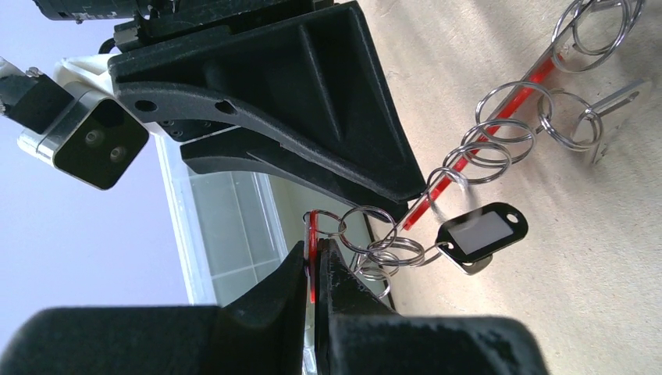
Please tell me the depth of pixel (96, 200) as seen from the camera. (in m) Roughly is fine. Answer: I'd estimate 0.60m.
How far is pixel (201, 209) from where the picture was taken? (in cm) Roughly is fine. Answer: Depth: 36cm.
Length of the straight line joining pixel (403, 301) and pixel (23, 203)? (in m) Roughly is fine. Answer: I get 0.64m.
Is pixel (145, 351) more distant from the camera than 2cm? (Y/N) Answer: Y
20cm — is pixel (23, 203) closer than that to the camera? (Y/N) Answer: N
